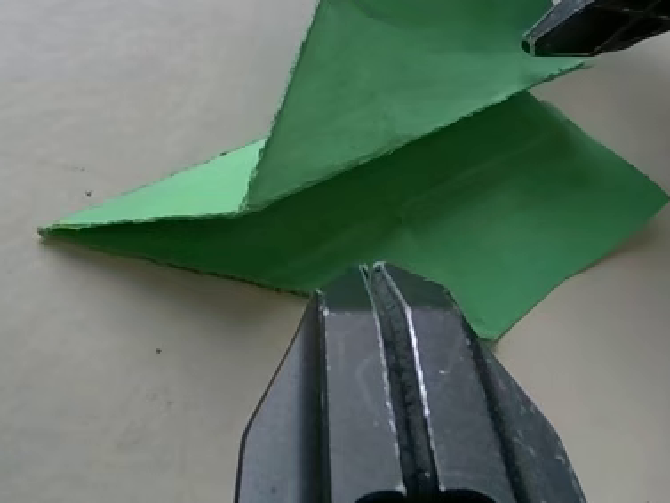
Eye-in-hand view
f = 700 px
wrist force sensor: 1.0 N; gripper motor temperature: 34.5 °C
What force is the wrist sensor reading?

The wrist force sensor reads 1.0 N.

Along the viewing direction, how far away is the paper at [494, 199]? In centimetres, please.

18.5 cm.

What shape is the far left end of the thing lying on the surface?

It narrows to a sharp point.

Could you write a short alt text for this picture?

A folded piece of green paper lies on a pale surface, with dark gripper jaws at the bottom and another dark tool tip at the top right.

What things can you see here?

folded green paper, dark gripper jaws, another dark tool tip, pale surface

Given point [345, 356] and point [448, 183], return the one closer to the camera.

Point [345, 356].

